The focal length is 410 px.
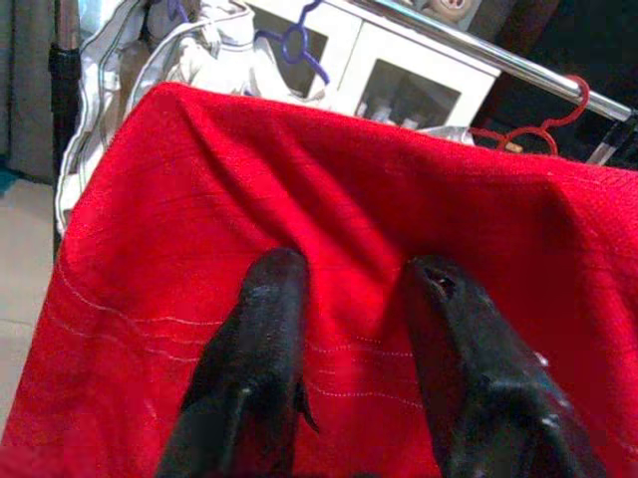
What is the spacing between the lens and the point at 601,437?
8.4cm

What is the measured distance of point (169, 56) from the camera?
391 mm

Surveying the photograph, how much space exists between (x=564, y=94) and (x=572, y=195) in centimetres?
59.5

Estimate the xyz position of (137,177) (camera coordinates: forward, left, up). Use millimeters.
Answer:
(105, 48, 16)

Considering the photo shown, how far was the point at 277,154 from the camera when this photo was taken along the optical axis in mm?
98

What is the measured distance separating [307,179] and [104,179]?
2.07 inches

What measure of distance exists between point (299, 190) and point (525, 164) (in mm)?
51

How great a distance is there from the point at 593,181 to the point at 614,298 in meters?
0.02

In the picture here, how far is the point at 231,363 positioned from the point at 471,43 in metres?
0.55

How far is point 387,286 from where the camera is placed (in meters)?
0.10

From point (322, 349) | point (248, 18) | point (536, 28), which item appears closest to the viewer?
point (322, 349)

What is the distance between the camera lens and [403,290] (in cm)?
9.9

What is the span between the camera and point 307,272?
0.09m

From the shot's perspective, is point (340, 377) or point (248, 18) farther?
point (248, 18)

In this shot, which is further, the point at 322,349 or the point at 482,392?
the point at 322,349

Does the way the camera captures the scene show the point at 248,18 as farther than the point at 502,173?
Yes

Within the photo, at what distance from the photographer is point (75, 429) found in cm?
12.6

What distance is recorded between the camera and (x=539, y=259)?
0.09m

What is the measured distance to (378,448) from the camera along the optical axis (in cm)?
11.0

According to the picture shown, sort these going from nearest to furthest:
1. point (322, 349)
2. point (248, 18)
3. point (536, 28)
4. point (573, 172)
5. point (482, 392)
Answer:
point (482, 392), point (573, 172), point (322, 349), point (248, 18), point (536, 28)

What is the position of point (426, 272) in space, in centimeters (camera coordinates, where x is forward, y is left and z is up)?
(8.7, -2.2, -0.7)

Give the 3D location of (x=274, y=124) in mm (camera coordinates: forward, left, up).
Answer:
(93, 11, 26)
